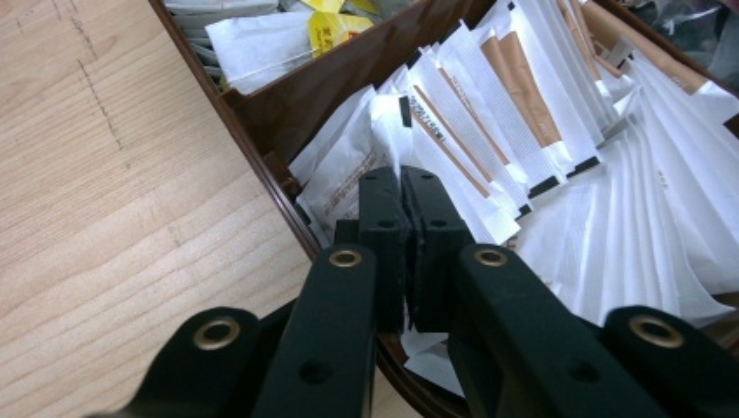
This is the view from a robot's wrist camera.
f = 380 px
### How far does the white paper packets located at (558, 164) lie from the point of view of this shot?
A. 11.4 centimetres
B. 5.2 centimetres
A. 11.4 centimetres

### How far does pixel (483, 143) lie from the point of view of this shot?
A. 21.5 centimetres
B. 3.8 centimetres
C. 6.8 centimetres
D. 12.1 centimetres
D. 12.1 centimetres

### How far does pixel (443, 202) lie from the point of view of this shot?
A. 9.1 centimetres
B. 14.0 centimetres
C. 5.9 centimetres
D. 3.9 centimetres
A. 9.1 centimetres

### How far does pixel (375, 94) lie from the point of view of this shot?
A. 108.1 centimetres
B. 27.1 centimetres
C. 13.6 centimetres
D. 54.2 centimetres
C. 13.6 centimetres

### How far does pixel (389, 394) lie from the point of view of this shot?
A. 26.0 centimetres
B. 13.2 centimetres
B. 13.2 centimetres

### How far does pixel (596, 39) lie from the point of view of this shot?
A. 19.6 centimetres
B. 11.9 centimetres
B. 11.9 centimetres

